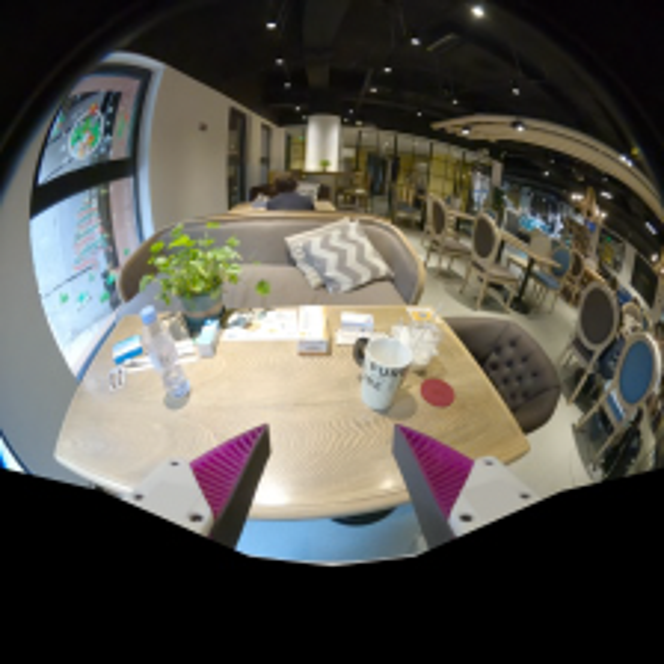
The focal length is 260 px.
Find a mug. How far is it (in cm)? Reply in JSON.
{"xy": [383, 369], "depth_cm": 45.0}
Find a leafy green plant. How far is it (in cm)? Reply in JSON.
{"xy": [191, 268], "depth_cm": 59.9}
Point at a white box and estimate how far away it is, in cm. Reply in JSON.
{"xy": [312, 321], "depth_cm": 68.3}
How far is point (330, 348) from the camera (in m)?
0.68
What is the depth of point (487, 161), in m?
4.89
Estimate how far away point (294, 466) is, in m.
0.41
